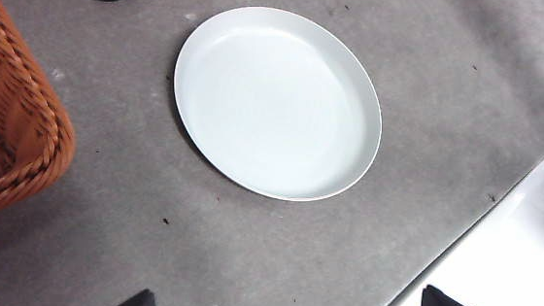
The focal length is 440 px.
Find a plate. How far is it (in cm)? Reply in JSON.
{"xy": [279, 106], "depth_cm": 39.2}
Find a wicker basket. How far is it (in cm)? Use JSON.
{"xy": [22, 130], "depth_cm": 27.4}
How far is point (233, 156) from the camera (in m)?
0.358
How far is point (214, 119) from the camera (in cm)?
36.3
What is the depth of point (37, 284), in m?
0.281
